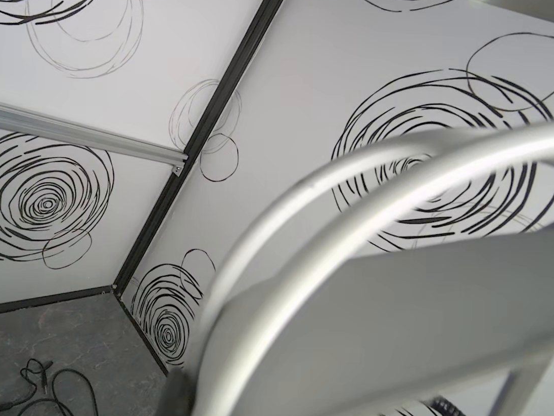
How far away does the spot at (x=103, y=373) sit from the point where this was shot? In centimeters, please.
68.9

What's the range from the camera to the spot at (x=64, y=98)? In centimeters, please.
52.5

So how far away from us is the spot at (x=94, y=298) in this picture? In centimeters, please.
83.2

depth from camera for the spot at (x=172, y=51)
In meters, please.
0.653

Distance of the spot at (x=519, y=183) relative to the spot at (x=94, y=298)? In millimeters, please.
908

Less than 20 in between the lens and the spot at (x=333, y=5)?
No.

